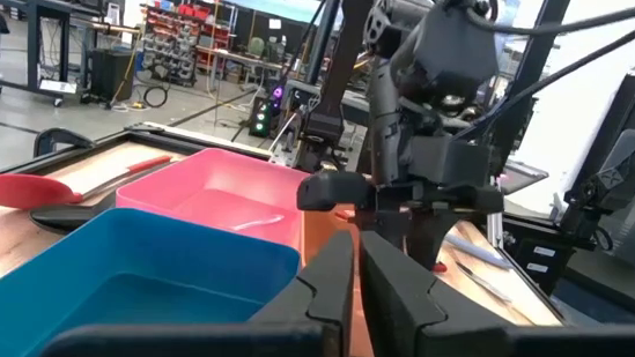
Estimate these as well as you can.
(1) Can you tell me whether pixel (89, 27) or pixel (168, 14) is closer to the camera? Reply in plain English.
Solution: Between pixel (89, 27) and pixel (168, 14), the lens is nearest to pixel (89, 27).
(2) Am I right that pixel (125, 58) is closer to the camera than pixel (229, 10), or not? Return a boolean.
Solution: true
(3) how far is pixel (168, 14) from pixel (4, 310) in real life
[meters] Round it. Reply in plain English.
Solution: The direct distance between pixel (4, 310) and pixel (168, 14) works out to 4.3 m.
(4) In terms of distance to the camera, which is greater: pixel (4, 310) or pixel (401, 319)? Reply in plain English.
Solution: Out of pixel (4, 310) and pixel (401, 319), the one further from the camera is pixel (4, 310).
